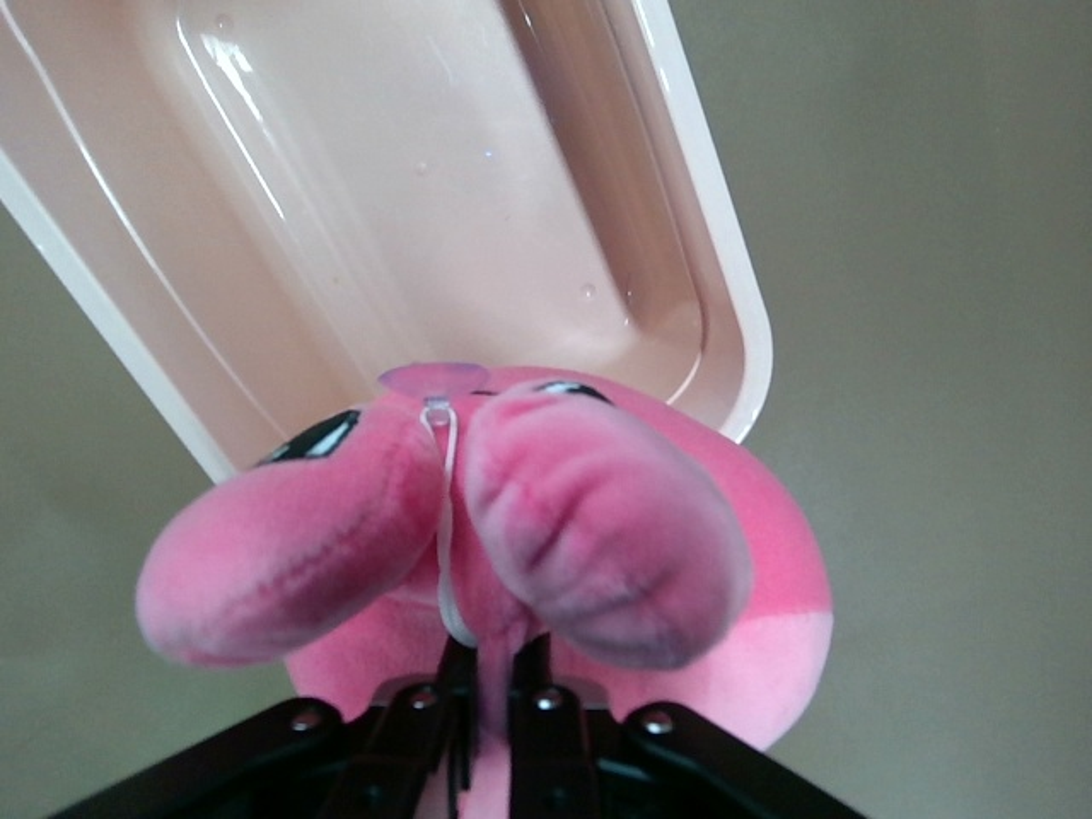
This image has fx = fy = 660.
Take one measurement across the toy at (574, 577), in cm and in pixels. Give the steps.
Actual span ≈ 14.1 cm
Opposite edges: (236, 477), (826, 652)
Span in pixels = √((826 − 236)² + (652 − 477)²) = 615 px
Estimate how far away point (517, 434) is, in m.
0.136
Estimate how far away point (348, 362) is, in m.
0.404
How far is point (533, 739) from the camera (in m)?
0.106
